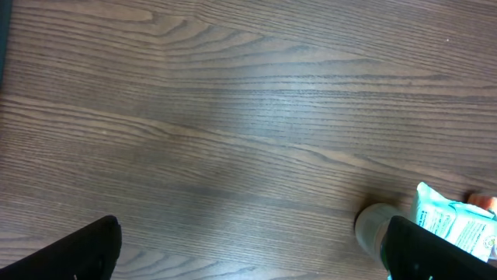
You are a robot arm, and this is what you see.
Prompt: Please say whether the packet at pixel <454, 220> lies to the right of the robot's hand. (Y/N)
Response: Y

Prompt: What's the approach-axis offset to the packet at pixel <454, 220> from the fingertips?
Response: 94 millimeters

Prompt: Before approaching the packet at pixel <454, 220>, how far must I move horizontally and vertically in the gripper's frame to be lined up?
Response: right 179 millimeters and down 85 millimeters

